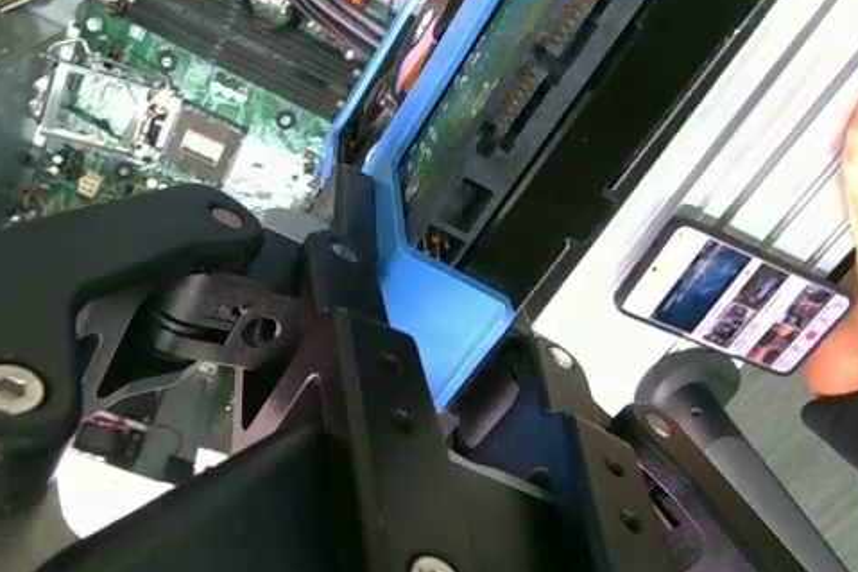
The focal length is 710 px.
the phone est. width (cm) ... 8
the phone distance to camera (cm) ... 49
